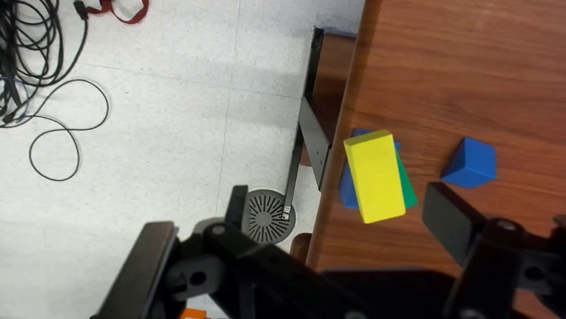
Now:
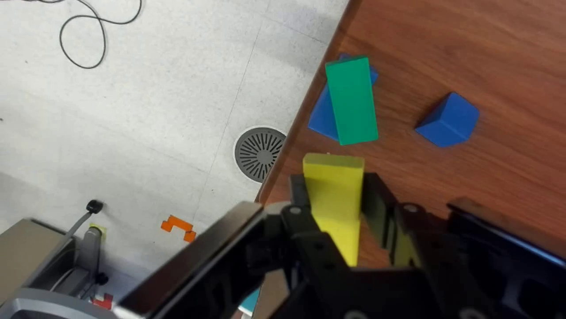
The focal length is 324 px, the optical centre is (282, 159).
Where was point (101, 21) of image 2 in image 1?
[71, 131]
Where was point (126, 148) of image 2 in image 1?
[119, 249]
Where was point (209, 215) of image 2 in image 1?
hidden
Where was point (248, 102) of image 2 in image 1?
[234, 170]
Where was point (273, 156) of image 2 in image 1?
[271, 215]
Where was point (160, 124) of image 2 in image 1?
[150, 215]
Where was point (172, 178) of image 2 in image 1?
hidden
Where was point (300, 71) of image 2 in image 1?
[277, 128]
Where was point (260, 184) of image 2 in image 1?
hidden
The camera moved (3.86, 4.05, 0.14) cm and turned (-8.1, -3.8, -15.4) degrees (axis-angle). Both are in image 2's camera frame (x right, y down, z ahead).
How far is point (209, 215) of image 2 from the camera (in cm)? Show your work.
In image 1: hidden, so can't triangulate
Depth by eye ≈ 129.2 cm
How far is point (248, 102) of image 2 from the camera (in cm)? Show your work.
In image 1: (234, 170)
Lens distortion: small
Without the rotation = (234, 170) rotated by (8.1, 3.8, 15.4) degrees = (260, 114)
Shift in x = 260 - 248 = 12 px
Pixels from centre = 260 - 282 = -22 px
Depth = (focal length * move right - pixels from centre * move ahead) / shift = (324 * 3.86 - (-22) * 0.14) / 12 = (1250.64 - (-3.08)) / 12 = 1253.72 / 12 = 104.5 cm
